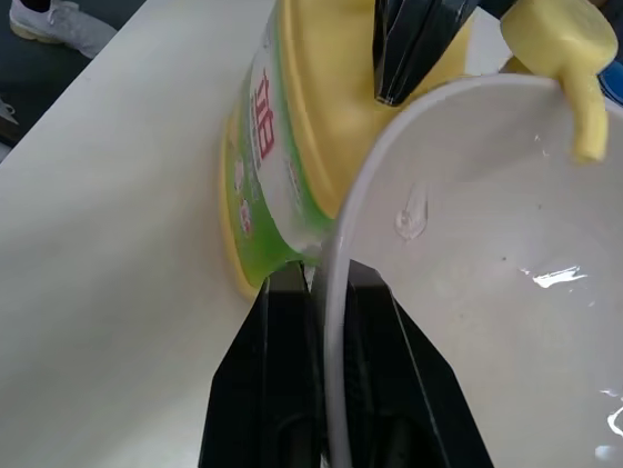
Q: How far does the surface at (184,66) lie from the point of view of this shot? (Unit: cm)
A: 33.9 cm
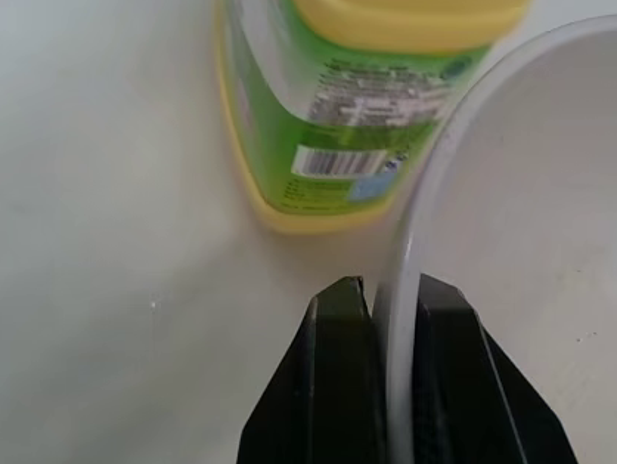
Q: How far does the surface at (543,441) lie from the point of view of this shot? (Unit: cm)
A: 6.0 cm
